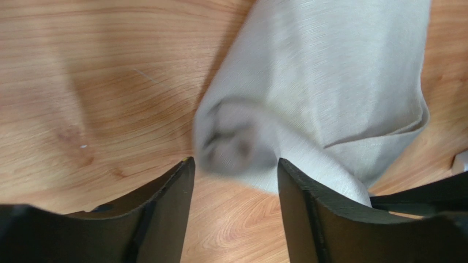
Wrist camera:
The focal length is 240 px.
**Question:** How far forward along the gripper's axis does the cloth seen at x=312, y=101 sit relative to the gripper's fingertips? In cm, please.
**Answer:** roughly 6.6 cm

**Question:** Hey, is the hand aimed at the cloth seen at x=312, y=101 to within about 4 cm? Answer yes or no.
**Answer:** no

